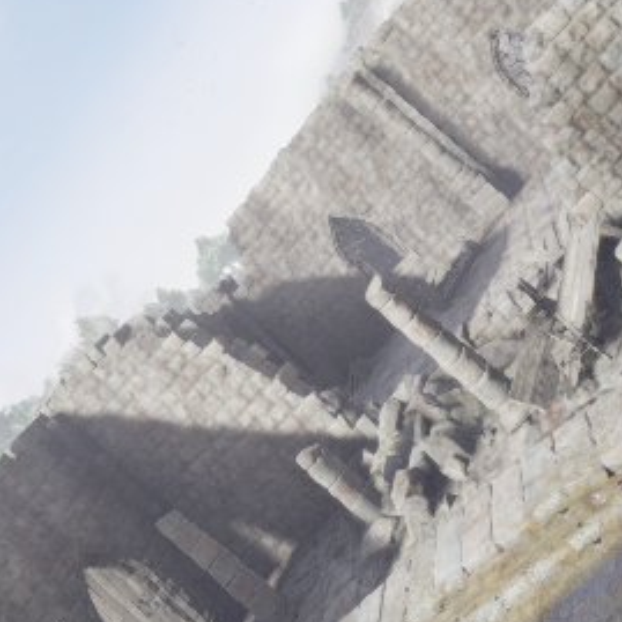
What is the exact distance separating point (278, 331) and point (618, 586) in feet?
64.8

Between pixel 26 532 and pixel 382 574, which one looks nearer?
pixel 382 574

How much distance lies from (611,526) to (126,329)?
1205cm

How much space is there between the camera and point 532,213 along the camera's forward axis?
2097cm

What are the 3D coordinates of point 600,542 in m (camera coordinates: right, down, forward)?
(3.60, 2.73, 10.21)

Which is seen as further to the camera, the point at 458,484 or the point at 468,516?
the point at 458,484

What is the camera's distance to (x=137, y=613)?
63.0ft

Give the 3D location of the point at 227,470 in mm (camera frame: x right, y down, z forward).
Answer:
(-2042, 3609, 19105)

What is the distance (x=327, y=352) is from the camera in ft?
92.7

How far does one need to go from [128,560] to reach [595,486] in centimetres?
1220

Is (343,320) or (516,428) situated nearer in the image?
(516,428)

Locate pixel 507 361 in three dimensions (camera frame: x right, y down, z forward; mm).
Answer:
(3871, 836, 15301)

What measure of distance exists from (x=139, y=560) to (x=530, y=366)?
10768 mm

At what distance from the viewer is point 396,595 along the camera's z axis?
12.7 meters

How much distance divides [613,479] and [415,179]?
16.0 m

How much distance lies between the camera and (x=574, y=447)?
1084cm

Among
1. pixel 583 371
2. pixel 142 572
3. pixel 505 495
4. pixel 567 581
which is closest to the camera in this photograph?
pixel 567 581

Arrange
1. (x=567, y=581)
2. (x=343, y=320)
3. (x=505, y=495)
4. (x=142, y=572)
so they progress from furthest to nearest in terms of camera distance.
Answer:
(x=343, y=320) > (x=142, y=572) > (x=505, y=495) > (x=567, y=581)

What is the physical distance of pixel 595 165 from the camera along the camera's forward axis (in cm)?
1411

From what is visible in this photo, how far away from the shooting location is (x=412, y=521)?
46.3 ft

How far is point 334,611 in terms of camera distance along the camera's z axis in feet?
50.1

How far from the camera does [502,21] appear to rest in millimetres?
21936

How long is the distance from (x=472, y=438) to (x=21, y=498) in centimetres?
1030
